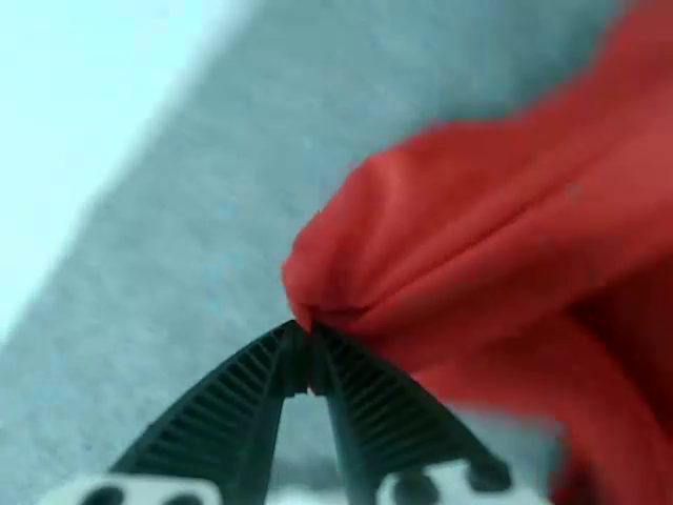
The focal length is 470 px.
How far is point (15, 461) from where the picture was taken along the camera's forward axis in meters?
0.344

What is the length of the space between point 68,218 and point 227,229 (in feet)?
0.435

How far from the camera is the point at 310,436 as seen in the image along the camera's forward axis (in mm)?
222

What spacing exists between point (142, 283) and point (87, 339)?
0.203 ft

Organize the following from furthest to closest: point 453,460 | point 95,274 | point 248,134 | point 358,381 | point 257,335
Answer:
point 95,274, point 248,134, point 257,335, point 358,381, point 453,460

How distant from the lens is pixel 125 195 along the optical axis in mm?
325

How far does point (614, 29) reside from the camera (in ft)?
0.602

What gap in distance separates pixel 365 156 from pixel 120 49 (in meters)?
0.155

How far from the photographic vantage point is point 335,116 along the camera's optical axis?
246 millimetres

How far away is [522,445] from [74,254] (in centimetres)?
31.8

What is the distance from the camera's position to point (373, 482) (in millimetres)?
78

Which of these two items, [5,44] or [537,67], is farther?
[5,44]

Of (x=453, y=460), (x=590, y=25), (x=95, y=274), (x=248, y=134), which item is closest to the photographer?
(x=453, y=460)

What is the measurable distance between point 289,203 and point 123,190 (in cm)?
14.6

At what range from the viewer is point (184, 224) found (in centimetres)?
29.1

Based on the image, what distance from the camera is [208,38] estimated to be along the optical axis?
0.286m

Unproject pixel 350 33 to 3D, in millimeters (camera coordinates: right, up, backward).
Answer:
(8, 116, -250)

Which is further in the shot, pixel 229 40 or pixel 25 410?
pixel 25 410

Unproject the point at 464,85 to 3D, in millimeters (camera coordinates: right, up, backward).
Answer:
(58, 75, -213)

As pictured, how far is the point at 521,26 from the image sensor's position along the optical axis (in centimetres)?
20.5

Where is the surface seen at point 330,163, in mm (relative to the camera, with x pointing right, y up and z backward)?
(-2, 46, -243)

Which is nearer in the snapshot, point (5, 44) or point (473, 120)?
point (473, 120)

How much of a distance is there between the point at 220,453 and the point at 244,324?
0.559 feet
